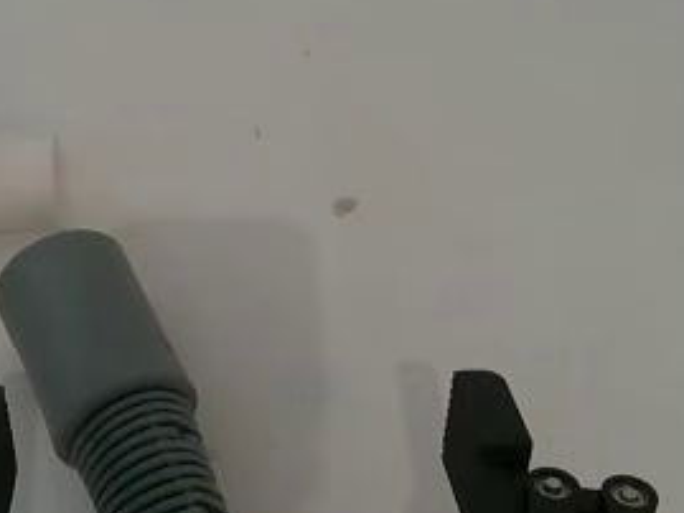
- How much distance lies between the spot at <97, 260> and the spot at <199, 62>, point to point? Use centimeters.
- Straight line: 7.4 cm.
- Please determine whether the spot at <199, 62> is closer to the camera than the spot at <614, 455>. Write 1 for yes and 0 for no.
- 0
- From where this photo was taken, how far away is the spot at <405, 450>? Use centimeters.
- It's about 17.9 cm away.
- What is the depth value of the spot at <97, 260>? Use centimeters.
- 16.8 cm or so.
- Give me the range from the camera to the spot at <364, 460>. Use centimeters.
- It's 17.8 cm away.
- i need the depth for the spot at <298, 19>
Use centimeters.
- It's 23.4 cm away.
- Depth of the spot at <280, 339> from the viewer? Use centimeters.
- I'd estimate 19.0 cm.
